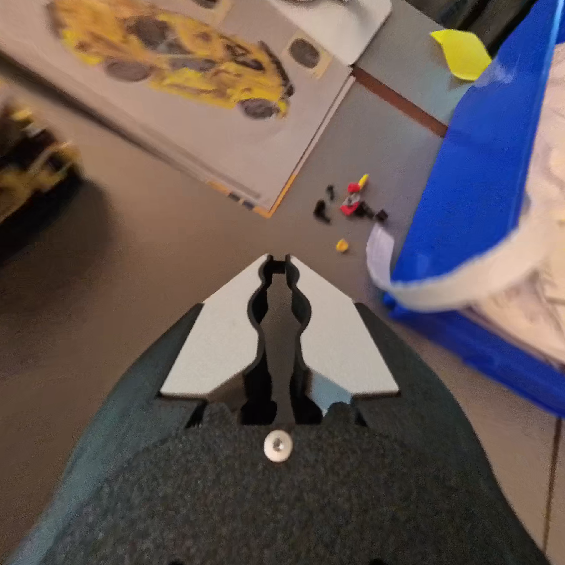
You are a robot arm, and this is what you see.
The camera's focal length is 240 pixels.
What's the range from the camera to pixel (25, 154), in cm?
12.6
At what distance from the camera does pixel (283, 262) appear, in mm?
173
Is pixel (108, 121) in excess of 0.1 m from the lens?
yep
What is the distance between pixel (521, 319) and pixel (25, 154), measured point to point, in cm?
29.6
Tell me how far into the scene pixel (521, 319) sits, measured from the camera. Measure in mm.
144
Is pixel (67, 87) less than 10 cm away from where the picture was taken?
nope
